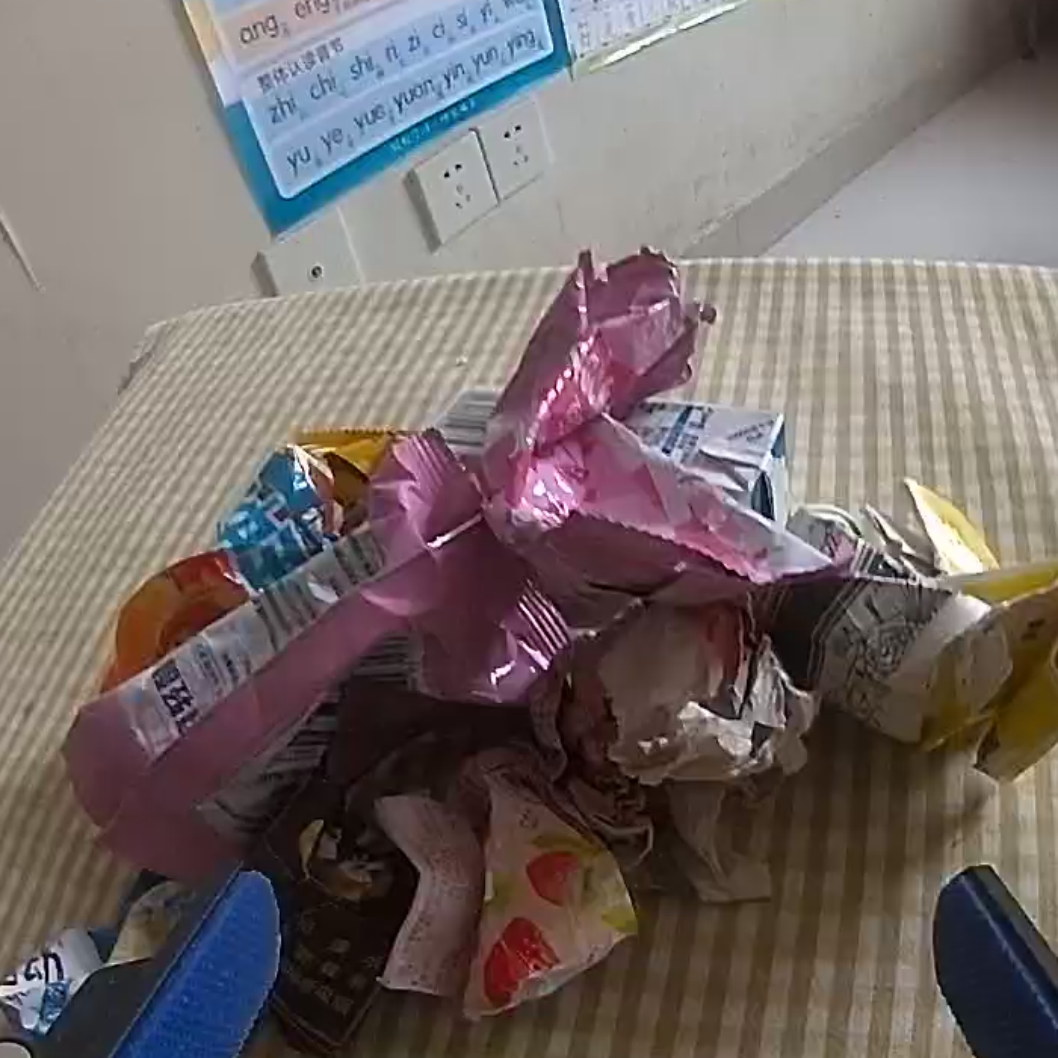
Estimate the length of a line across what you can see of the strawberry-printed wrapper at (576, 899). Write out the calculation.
Physical size ≈ 3.6 cm
Endpoints: (482, 890), (634, 906)
Size in the image = √((634 − 482)² + (906 − 890)²) = 153 px
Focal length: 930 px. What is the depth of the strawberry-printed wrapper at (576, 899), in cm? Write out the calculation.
Distance from the camera = focal length × physical size ÷ size in the image = 930 × 3.6 ÷ 153 = 21.9 cm
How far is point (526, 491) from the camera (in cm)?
21.4
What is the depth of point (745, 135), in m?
1.143
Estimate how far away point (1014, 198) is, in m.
1.303
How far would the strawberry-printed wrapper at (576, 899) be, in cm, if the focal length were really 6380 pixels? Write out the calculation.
Distance from the camera = focal length × physical size ÷ size in the image = 6380 × 3.6 ÷ 153 = 150.1 cm
